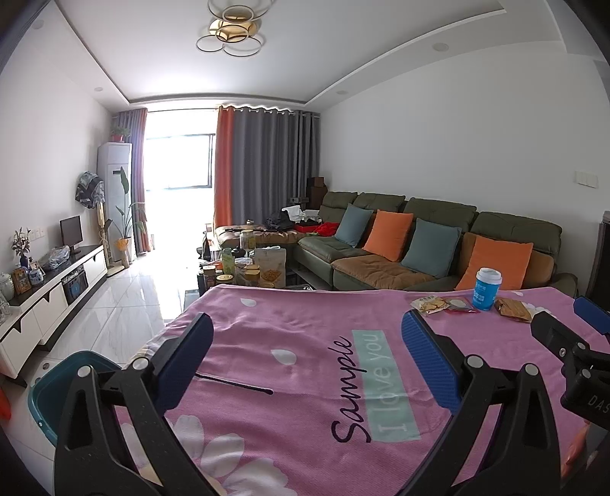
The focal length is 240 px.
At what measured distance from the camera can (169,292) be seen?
199.4 centimetres

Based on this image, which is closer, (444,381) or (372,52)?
(444,381)

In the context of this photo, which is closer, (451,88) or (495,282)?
(495,282)

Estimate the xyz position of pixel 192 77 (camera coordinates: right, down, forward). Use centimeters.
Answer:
(-142.1, -207.8, 206.8)

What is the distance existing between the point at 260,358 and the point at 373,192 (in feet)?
8.80

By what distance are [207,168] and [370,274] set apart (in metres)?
3.21

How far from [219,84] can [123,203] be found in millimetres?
2086

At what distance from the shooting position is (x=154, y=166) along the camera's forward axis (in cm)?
306.5

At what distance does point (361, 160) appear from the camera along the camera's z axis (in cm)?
284.7

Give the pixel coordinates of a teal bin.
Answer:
(57, 385)

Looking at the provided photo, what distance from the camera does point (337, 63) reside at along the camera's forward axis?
200.1cm

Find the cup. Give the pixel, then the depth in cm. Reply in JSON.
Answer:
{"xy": [487, 288], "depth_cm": 34.3}

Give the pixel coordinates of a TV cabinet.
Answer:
(50, 301)

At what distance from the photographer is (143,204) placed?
9.577ft

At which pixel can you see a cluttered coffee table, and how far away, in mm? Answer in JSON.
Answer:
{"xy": [248, 271], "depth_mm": 1044}

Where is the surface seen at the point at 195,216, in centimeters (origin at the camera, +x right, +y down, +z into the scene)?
(-187.5, -50.0, 358.5)

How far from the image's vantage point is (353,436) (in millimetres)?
154

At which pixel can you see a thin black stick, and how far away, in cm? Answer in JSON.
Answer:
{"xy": [233, 383], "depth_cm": 21.3}

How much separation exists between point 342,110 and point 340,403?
370.0 centimetres

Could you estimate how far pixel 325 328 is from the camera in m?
0.34

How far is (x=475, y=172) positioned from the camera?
1.43 metres

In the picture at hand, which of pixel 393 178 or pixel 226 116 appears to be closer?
pixel 393 178
